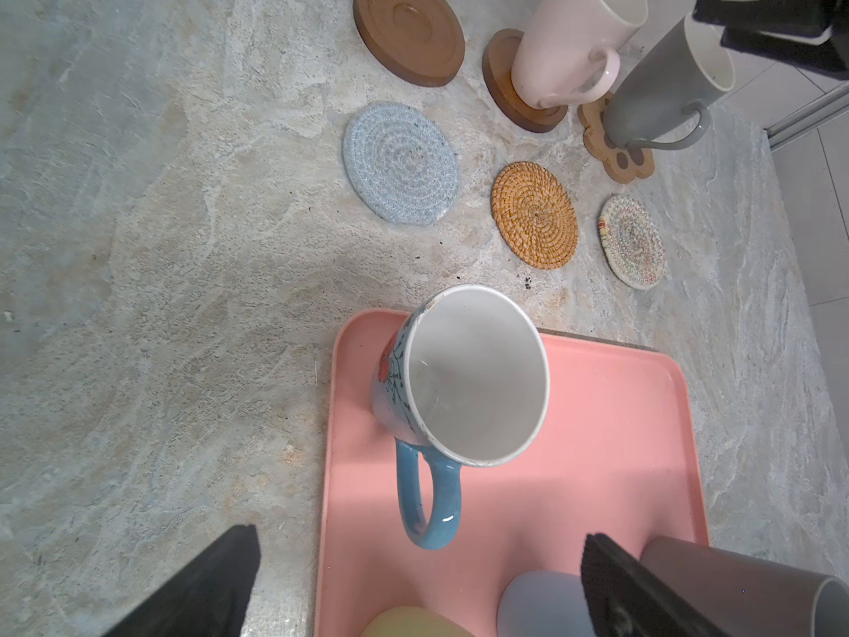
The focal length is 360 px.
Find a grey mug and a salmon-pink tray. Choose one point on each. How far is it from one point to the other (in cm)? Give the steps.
Grey mug: pixel (683, 76), depth ≈ 34.8 cm
Salmon-pink tray: pixel (605, 474), depth ≈ 33.2 cm
Gap across the image ≈ 36.6 cm
Depth gap = 34.8 - 33.2 = 1.6 cm
Total distance = √(gap across the image² + depth gap²) = √(36.6² + 1.6²) = 36.6 cm
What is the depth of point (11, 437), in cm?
17.9
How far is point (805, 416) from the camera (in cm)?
51.4
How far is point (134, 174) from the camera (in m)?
0.224
